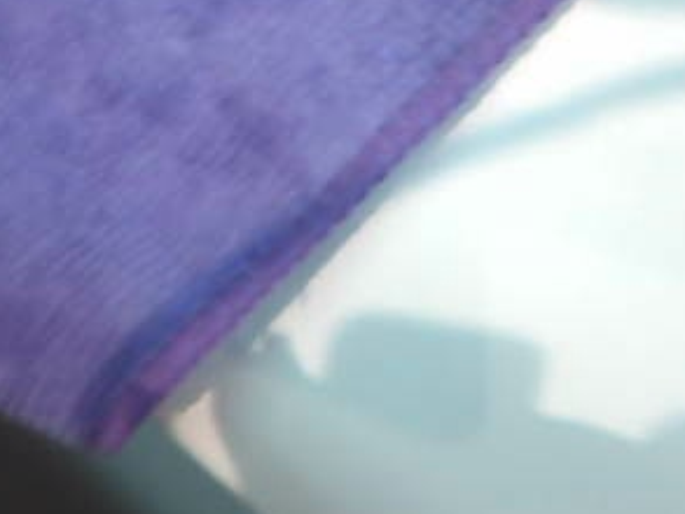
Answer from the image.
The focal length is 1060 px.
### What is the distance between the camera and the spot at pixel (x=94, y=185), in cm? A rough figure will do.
15 cm

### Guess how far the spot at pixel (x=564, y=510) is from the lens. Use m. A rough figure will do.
0.14 m

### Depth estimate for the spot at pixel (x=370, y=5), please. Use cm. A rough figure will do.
13 cm

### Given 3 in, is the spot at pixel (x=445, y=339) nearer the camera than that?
no

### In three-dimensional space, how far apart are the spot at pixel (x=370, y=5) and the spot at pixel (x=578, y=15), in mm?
24 mm

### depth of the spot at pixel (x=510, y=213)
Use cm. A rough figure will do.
13 cm

